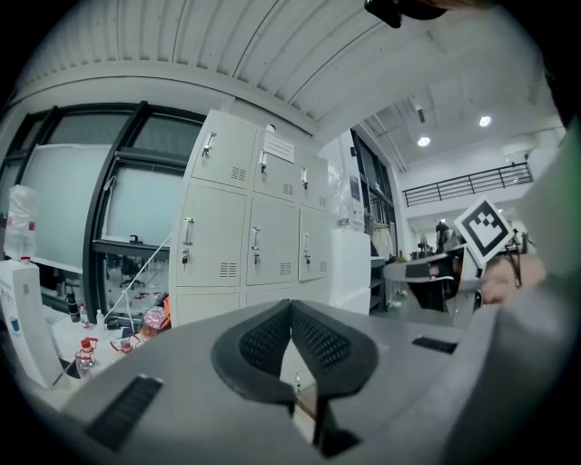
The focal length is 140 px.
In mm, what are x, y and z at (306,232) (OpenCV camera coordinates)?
(106, 2, 818)

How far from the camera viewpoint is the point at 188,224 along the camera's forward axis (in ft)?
1.57

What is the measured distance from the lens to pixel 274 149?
2.499ft

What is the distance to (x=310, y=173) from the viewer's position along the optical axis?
918 millimetres

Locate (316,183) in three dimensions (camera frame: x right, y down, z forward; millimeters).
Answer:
(196, -347, 936)

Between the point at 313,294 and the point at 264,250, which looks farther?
the point at 313,294

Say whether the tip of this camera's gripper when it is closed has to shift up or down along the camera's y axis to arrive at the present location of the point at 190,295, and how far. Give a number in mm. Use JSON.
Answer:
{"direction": "down", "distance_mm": 197}

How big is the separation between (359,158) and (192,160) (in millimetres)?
4116

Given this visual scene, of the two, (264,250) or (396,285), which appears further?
(396,285)

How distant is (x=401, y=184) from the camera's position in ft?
17.28

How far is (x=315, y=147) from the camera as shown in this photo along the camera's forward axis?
5.665ft

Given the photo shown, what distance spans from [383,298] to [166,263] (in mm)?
2597

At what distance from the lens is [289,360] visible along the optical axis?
61.4cm

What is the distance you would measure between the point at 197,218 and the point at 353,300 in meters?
1.12

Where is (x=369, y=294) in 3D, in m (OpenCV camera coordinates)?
(0.724, 0.560, 1.078)

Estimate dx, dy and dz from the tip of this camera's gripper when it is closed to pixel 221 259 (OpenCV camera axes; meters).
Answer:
(-0.293, 0.059, 0.431)

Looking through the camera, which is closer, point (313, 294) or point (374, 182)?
point (313, 294)

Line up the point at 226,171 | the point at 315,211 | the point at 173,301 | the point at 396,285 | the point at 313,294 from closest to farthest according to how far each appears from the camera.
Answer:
the point at 173,301, the point at 226,171, the point at 313,294, the point at 315,211, the point at 396,285

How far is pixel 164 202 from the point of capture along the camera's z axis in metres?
0.99

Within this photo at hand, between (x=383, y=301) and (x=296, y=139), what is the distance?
8.231 ft

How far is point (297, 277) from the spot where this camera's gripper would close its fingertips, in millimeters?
672

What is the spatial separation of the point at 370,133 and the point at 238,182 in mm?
5399

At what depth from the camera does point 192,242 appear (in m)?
0.48

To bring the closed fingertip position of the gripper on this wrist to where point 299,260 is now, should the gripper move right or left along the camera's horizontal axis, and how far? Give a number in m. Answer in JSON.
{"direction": "right", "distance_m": 0.051}

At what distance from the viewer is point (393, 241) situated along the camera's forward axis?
430.2cm

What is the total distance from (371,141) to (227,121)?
5343 millimetres

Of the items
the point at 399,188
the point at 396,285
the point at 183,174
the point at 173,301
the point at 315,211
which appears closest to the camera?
the point at 173,301
